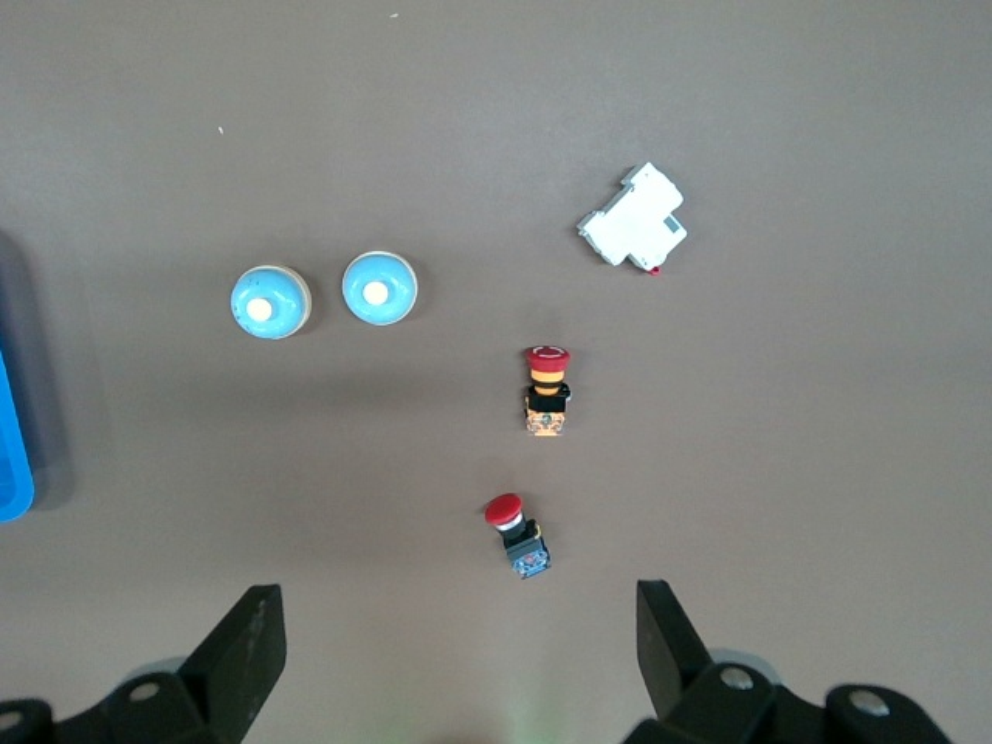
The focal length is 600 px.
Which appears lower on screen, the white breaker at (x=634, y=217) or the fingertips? The fingertips
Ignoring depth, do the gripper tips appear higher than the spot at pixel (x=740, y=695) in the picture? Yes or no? Yes
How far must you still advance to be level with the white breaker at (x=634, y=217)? 13.5 inches
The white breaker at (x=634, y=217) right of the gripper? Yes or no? Yes
